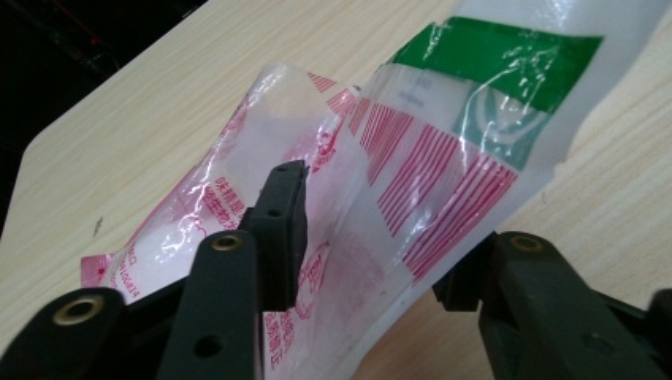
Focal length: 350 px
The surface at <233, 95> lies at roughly 0.253 m from the camera.
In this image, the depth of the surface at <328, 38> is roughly 0.240 m.
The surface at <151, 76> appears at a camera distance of 0.333 m.
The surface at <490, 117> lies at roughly 0.066 m from the camera.
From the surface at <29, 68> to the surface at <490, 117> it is 1.448 m.
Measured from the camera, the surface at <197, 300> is 0.058 m away.
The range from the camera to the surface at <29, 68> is 1.064 m.
